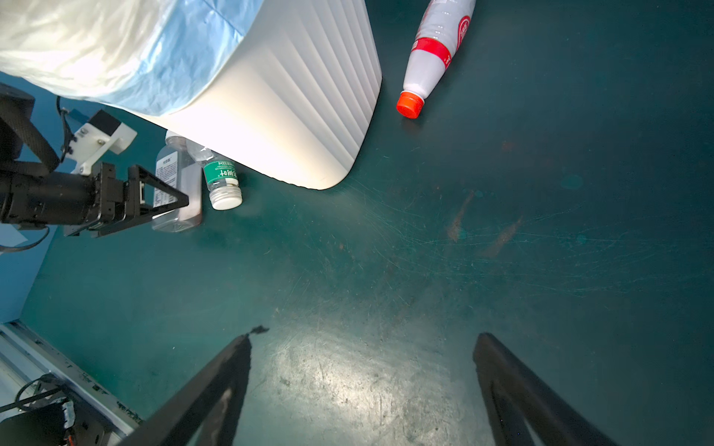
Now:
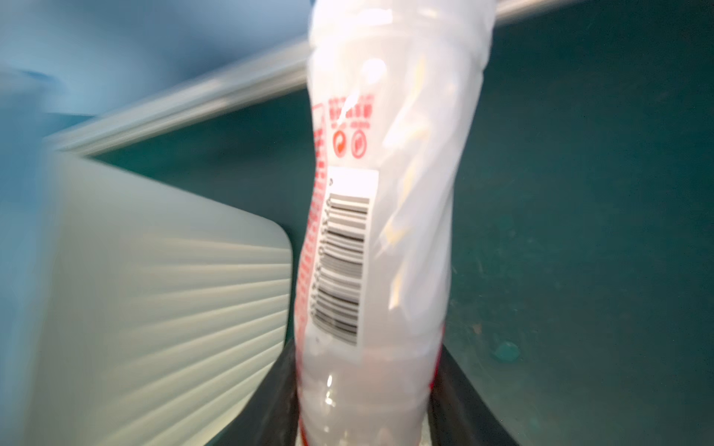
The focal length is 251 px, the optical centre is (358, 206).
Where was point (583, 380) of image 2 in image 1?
[639, 212]
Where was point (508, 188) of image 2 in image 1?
[609, 49]
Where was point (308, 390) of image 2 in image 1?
moved
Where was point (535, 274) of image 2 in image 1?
[616, 123]
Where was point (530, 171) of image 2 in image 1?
[636, 36]
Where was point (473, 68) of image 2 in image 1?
out of view
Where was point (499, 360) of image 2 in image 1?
[559, 190]
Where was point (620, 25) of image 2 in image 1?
out of view
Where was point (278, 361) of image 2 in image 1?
on the gripper
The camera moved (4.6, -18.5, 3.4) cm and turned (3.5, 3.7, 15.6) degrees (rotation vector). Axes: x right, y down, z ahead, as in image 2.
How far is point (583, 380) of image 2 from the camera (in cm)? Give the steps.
Same point in image 1: (639, 212)
Lens distortion: small, but non-square pixels can throw off triangulation
Estimated depth: about 21.1 cm
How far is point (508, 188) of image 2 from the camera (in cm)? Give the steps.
Same point in image 1: (609, 49)
Lens distortion: small, but non-square pixels can throw off triangulation
Estimated depth: about 25.7 cm
